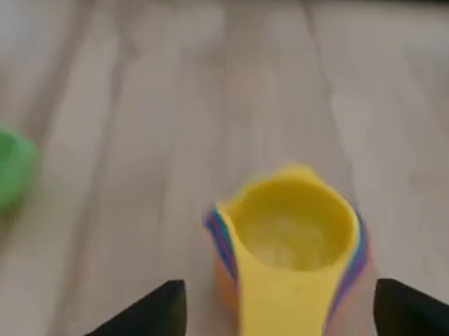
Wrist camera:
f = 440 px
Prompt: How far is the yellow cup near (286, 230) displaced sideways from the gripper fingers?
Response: Right by 2 cm.

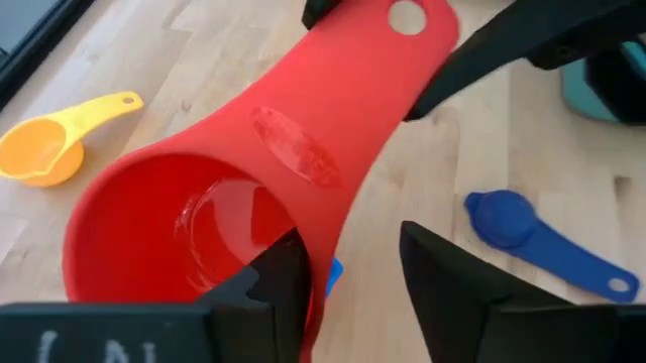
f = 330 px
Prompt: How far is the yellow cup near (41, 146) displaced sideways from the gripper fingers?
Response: Left by 29 cm.

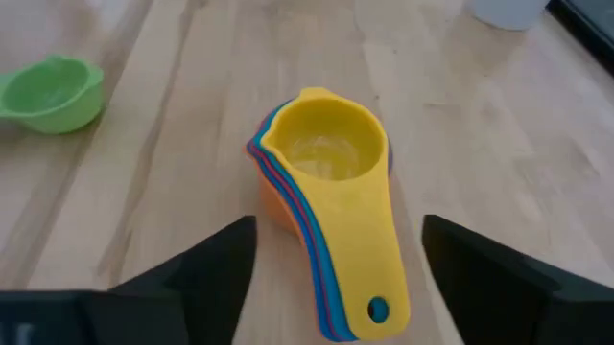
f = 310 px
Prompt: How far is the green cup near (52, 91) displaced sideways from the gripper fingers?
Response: Left by 20 cm.

